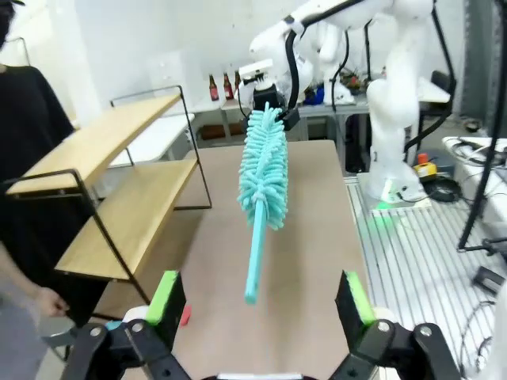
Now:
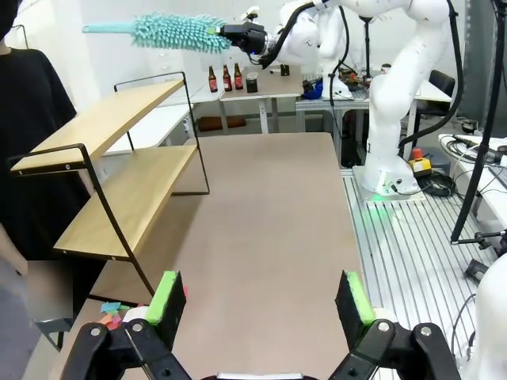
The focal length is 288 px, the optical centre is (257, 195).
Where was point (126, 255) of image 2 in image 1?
[126, 277]
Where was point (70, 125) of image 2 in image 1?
[65, 144]
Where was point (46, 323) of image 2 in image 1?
[52, 337]
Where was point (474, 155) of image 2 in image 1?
[480, 158]
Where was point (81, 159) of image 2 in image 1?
[75, 185]
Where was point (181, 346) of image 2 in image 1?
[185, 366]
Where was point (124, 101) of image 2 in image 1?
[121, 117]
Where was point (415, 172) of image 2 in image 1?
[420, 178]
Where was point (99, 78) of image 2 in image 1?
[99, 90]
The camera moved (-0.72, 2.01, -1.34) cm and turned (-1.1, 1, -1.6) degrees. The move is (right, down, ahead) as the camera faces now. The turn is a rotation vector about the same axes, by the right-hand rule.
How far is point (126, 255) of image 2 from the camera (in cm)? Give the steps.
Match in image 1: (126, 277)
Lens distortion: too large to triangulate
Estimated depth ≈ 43.3 cm
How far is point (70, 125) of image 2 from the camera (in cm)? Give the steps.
Match in image 1: (65, 144)
Lens distortion: too large to triangulate
Estimated depth ≈ 48.1 cm
